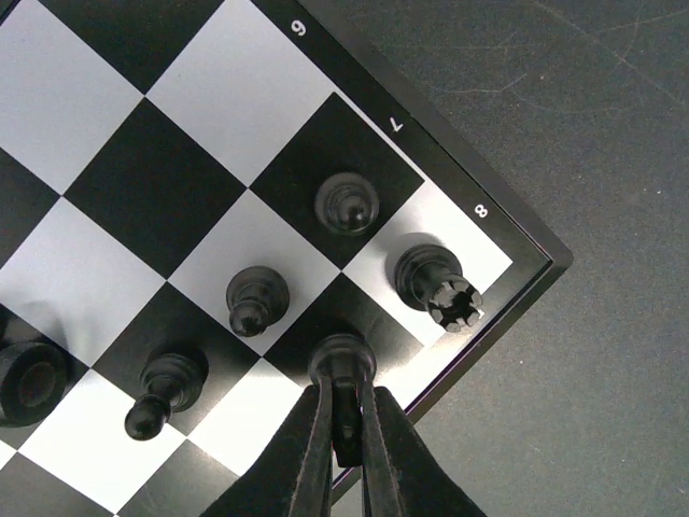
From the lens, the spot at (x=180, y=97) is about 99 millimetres away.
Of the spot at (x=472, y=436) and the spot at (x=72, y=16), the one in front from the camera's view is the spot at (x=72, y=16).
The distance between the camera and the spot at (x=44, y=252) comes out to 103 millimetres.
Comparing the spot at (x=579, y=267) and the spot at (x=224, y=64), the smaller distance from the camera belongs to the spot at (x=224, y=64).
